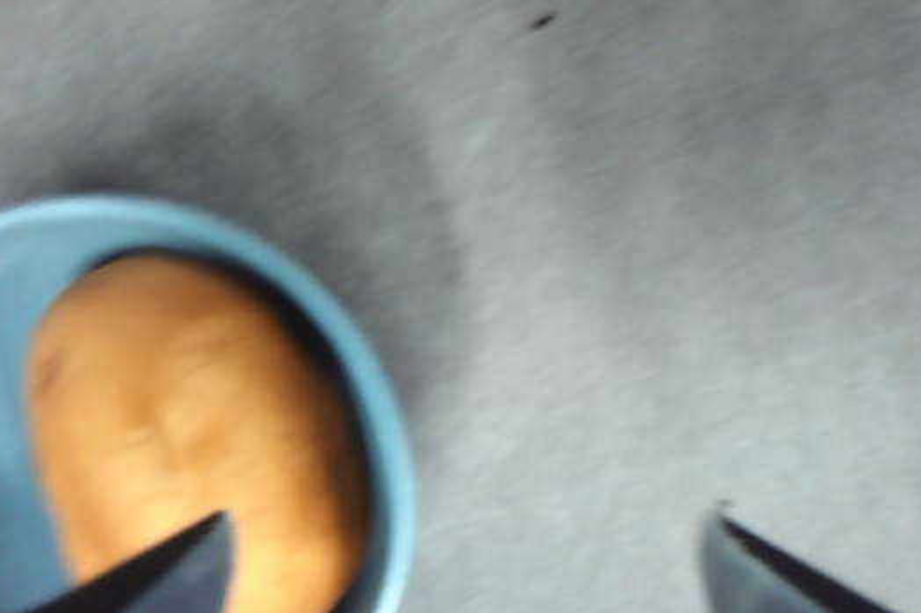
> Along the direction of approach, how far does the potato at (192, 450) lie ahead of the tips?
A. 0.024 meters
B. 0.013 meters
A.
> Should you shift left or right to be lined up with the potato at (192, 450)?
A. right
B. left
B.
